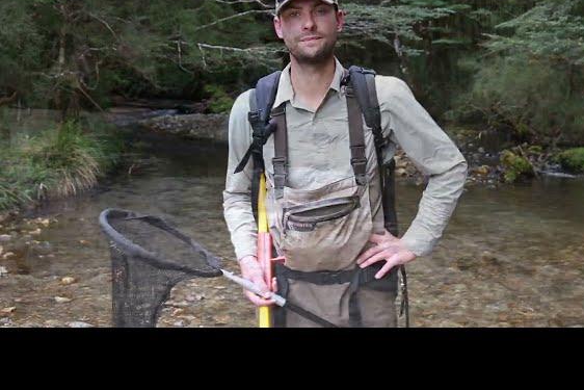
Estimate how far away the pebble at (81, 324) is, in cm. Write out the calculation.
Edge pixels: (65, 325), (92, 324)
True size ≈ 21.4 cm
Size in the image = √((92 − 65)² + (325 − 324)²) = 27 px
Focal length ≈ 680 px
Depth = focal length × true size ÷ size in the image = 680 × 21.4 ÷ 27 = 539.0 cm
